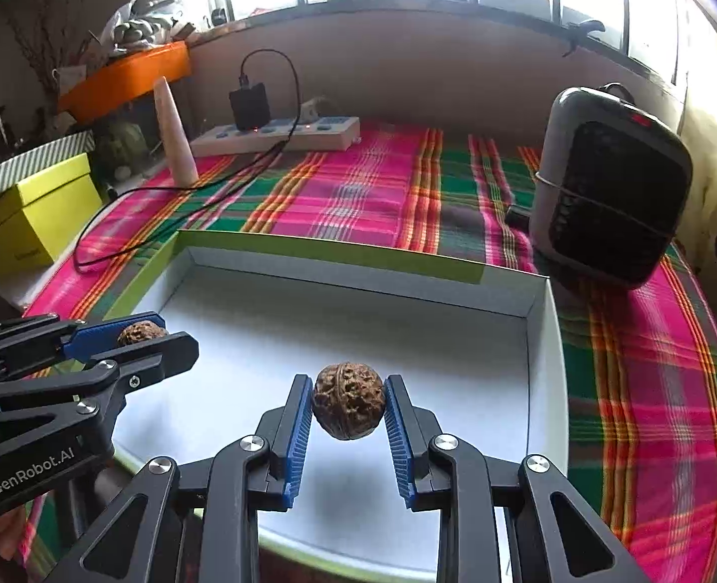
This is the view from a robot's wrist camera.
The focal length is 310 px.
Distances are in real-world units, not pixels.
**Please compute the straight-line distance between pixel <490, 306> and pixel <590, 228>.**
Around 9.4cm

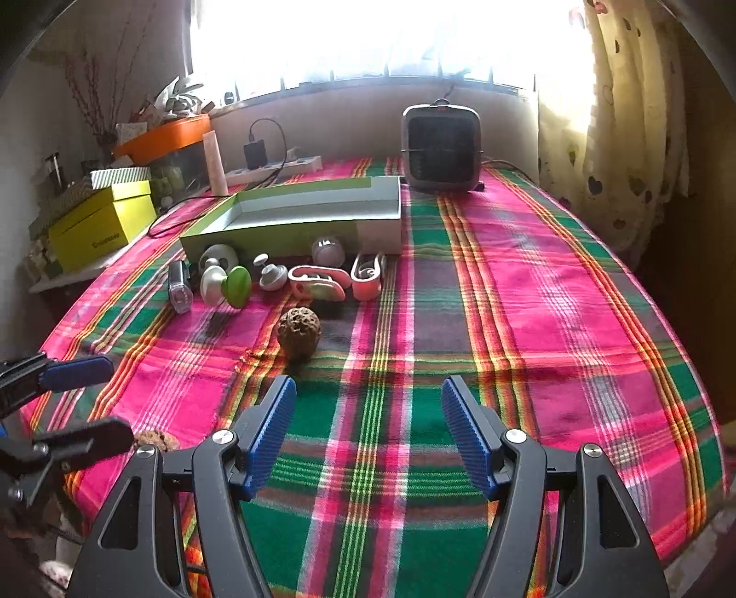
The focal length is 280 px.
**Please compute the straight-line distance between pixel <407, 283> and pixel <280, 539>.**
Around 19.1cm

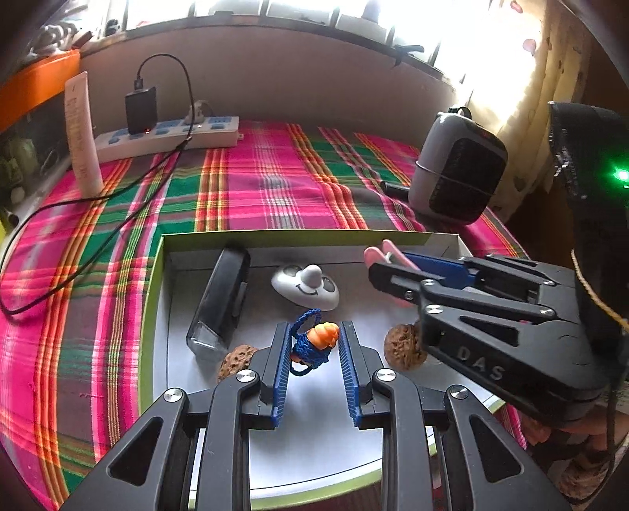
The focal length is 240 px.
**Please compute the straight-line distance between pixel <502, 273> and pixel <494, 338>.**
Around 7.5cm

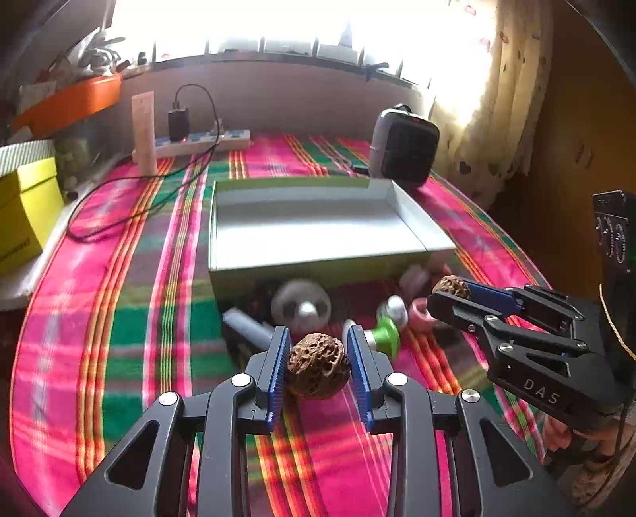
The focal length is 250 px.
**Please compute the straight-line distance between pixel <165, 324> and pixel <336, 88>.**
Around 66.8cm

